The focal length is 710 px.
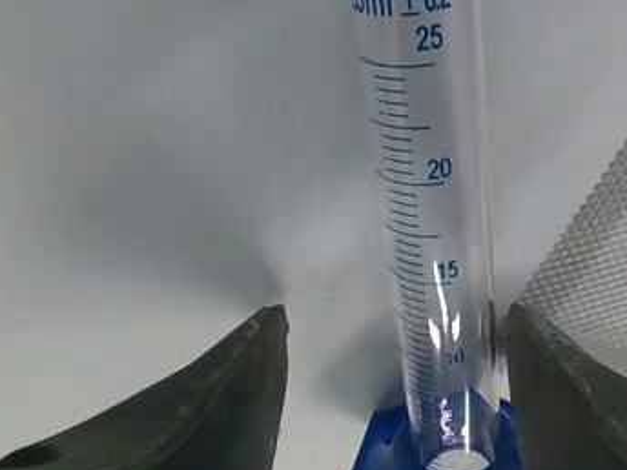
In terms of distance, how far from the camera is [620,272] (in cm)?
17.3

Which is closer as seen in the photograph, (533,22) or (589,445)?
(589,445)

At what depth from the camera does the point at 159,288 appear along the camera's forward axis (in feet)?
0.489

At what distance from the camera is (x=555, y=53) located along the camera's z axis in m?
0.136

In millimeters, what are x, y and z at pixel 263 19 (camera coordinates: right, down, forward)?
(-8, -37, 123)

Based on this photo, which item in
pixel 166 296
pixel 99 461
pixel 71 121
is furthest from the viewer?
pixel 166 296

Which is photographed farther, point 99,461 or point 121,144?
point 121,144

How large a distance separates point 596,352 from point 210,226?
11.2 centimetres

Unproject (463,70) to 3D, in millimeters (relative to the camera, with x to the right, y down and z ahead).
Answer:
(27, -30, 125)

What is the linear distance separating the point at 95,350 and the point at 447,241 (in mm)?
77

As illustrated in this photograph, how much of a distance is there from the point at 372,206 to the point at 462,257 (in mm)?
22

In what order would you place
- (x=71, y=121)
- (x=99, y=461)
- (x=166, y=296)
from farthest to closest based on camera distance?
(x=166, y=296) > (x=71, y=121) > (x=99, y=461)

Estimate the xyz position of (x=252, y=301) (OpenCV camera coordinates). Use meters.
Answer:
(-0.013, 0.014, 0.155)

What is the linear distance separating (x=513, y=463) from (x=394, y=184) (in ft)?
0.232

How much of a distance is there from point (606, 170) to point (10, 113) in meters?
0.120

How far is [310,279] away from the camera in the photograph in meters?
0.155

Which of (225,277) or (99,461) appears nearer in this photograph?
(99,461)

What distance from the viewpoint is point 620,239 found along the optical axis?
0.167 meters

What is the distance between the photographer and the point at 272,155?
13.7 centimetres

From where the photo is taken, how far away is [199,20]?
0.121m

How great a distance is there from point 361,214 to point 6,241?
0.067 metres

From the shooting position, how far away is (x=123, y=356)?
15.7cm

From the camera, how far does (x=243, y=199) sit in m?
0.141
